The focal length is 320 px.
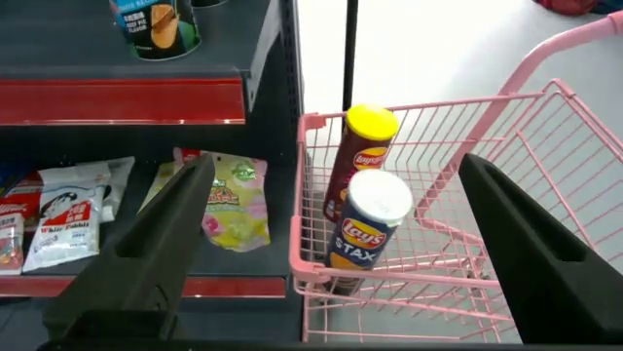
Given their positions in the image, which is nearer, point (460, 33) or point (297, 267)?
point (297, 267)

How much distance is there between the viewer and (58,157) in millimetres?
785

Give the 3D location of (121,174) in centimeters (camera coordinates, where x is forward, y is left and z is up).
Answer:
(74.3, 43.9, 0.7)

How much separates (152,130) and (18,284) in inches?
15.16

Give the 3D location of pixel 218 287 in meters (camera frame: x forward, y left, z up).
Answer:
(0.613, 0.175, -0.210)

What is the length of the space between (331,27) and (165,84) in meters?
2.123

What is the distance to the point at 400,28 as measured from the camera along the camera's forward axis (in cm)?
240.1

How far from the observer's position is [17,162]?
2.575 feet

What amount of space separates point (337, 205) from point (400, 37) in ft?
7.202

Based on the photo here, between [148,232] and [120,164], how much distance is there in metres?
0.781

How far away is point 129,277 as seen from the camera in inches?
2.77

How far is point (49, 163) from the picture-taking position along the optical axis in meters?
0.798

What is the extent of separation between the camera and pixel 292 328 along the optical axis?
90.2 cm

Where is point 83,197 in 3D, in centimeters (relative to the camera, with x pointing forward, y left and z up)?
(67.2, 47.6, -4.2)

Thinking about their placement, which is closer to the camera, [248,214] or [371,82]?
[248,214]

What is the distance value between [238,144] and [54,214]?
1.297 ft

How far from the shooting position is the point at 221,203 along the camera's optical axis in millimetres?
568

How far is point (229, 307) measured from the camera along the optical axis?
0.942m

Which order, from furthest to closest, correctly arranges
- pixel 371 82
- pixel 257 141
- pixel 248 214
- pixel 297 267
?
pixel 371 82, pixel 257 141, pixel 248 214, pixel 297 267

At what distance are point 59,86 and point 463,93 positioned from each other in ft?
6.831

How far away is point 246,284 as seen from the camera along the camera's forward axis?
1.993ft

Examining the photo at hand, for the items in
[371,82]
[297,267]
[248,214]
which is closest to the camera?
[297,267]

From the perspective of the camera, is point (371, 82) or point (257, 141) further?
point (371, 82)
